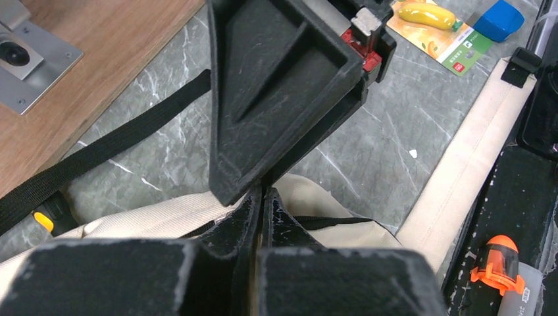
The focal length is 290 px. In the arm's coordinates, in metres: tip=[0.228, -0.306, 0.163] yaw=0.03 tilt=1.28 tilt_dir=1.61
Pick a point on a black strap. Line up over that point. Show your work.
Black strap: at (29, 194)
Where the gripper would land: (266, 193)
Gap right in the picture ~ -0.230 m
Gap up in the picture ~ 0.028 m
Picture right, in the arm's axes = (cos(yaw), sin(yaw)) = (cos(0.03), sin(0.03)) = (1.000, 0.030)
Picture up, in the arm's axes = (-sin(yaw), cos(yaw)) = (-0.030, 1.000)
Move = gap right * picture right + gap up * picture up = -0.230 * (1.000, 0.030) + 0.028 * (-0.030, 1.000) = (-0.231, 0.021) m
Target = tip + move = (0.228, -0.306) + (-0.231, 0.021) = (-0.003, -0.285) m
Distance to move = sqrt((-0.231)**2 + 0.021**2) = 0.232 m
Lined up before the move (within 0.02 m)? 0.232 >= 0.02, so no
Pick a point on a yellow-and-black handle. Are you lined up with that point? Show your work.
Yellow-and-black handle: at (52, 215)
Where the gripper would land: (266, 193)
Gap right in the picture ~ -0.212 m
Gap up in the picture ~ 0.011 m, ignoring height (the point only appears below the landing spot because of the viewpoint)
Picture right, in the arm's axes = (cos(yaw), sin(yaw)) = (cos(0.03), sin(0.03)) = (1.000, 0.030)
Picture up, in the arm's axes = (-sin(yaw), cos(yaw)) = (-0.030, 1.000)
Move = gap right * picture right + gap up * picture up = -0.212 * (1.000, 0.030) + 0.011 * (-0.030, 1.000) = (-0.212, 0.005) m
Target = tip + move = (0.228, -0.306) + (-0.212, 0.005) = (0.016, -0.301) m
Distance to move = sqrt((-0.212)**2 + 0.005**2) = 0.212 m
Lined up (within 0.02 m)? 0.212 >= 0.02, so no
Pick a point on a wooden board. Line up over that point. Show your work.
Wooden board: at (121, 29)
Where the gripper would land: (266, 193)
Gap right in the picture ~ -0.198 m
Gap up in the picture ~ 0.246 m
Picture right, in the arm's axes = (cos(yaw), sin(yaw)) = (cos(0.03), sin(0.03)) = (1.000, 0.030)
Picture up, in the arm's axes = (-sin(yaw), cos(yaw)) = (-0.030, 1.000)
Move = gap right * picture right + gap up * picture up = -0.198 * (1.000, 0.030) + 0.246 * (-0.030, 1.000) = (-0.205, 0.240) m
Target = tip + move = (0.228, -0.306) + (-0.205, 0.240) = (0.023, -0.066) m
Distance to move = sqrt((-0.205)**2 + 0.240**2) = 0.316 m
Lined up before the move (within 0.02 m)? 0.316 >= 0.02, so no
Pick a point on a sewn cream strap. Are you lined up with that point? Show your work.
Sewn cream strap: at (427, 233)
Where the gripper would land: (266, 193)
Gap right in the picture ~ 0.153 m
Gap up in the picture ~ 0.001 m
Picture right, in the arm's axes = (cos(yaw), sin(yaw)) = (cos(0.03), sin(0.03)) = (1.000, 0.030)
Picture up, in the arm's axes = (-sin(yaw), cos(yaw)) = (-0.030, 1.000)
Move = gap right * picture right + gap up * picture up = 0.153 * (1.000, 0.030) + 0.001 * (-0.030, 1.000) = (0.153, 0.006) m
Target = tip + move = (0.228, -0.306) + (0.153, 0.006) = (0.381, -0.300) m
Distance to move = sqrt(0.153**2 + 0.006**2) = 0.153 m
Lined up (within 0.02 m)? 0.153 >= 0.02, so no
